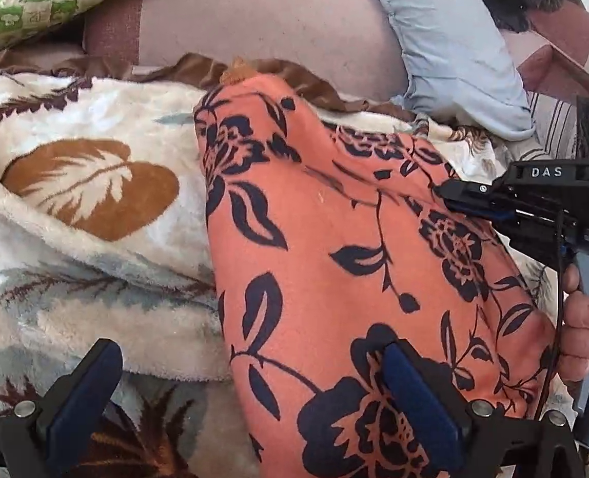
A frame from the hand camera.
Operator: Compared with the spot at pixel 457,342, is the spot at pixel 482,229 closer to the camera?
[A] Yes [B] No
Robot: [B]
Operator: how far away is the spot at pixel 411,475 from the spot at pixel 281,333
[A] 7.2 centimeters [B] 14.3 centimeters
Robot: [A]
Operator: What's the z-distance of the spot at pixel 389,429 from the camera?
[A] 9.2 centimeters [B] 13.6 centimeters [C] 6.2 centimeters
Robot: [A]
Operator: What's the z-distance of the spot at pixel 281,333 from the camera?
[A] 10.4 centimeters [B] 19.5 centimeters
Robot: [A]
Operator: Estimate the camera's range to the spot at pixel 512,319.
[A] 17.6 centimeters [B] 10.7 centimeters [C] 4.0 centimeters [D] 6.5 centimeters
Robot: [A]
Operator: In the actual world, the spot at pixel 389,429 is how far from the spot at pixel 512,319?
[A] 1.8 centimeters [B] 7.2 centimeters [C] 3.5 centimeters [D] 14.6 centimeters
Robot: [D]
